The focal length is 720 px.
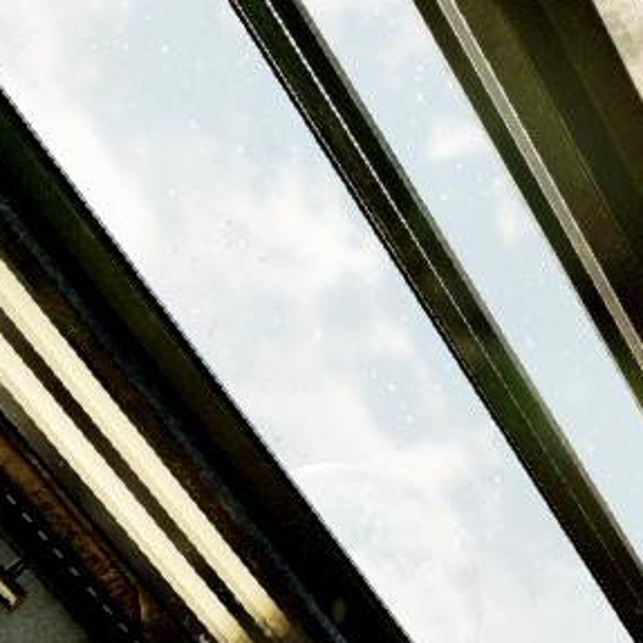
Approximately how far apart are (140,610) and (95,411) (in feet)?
1.83

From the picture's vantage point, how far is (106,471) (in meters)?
1.96

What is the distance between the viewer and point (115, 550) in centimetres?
197

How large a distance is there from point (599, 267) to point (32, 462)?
4.80 feet

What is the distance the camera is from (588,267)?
1612 millimetres

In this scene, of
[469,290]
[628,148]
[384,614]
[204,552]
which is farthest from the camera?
[384,614]

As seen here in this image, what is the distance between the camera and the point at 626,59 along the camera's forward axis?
1320mm

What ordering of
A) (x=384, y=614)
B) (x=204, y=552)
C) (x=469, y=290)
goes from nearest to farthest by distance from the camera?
1. (x=469, y=290)
2. (x=204, y=552)
3. (x=384, y=614)

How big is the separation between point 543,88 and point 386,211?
0.56 metres

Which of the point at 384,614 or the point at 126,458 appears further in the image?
the point at 384,614

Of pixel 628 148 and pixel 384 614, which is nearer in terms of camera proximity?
pixel 628 148

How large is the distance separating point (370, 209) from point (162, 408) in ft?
2.49

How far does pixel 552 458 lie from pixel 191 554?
3.47ft

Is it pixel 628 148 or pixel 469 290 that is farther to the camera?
pixel 469 290

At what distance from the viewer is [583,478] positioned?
1981mm

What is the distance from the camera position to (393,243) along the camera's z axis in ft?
6.26

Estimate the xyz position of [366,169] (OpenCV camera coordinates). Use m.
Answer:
(0.13, -0.40, 1.87)

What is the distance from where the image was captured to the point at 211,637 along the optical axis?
2.12 metres

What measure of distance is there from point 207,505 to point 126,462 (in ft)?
0.83

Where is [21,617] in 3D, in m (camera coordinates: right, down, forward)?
(-0.76, 0.77, 2.00)

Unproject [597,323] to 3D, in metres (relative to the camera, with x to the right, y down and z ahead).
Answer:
(0.68, 0.00, 1.68)

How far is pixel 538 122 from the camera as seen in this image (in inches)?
59.2

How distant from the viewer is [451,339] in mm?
1959
